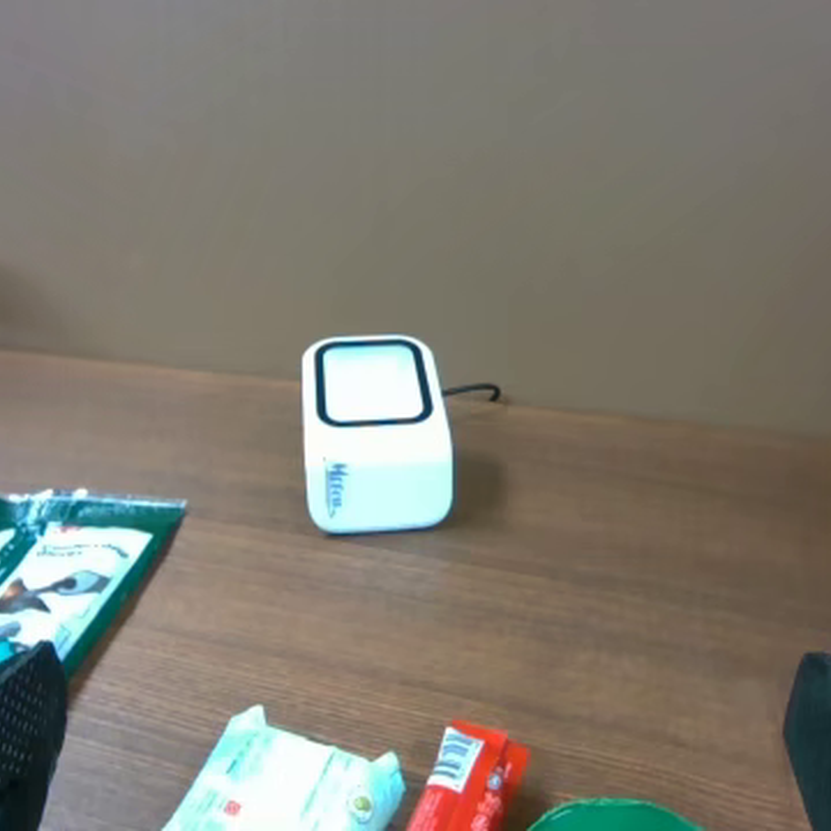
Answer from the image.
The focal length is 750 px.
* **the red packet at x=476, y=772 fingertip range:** 19.8 centimetres
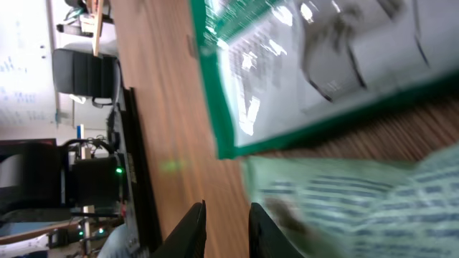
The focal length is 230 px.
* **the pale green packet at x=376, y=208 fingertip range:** 5.3 centimetres
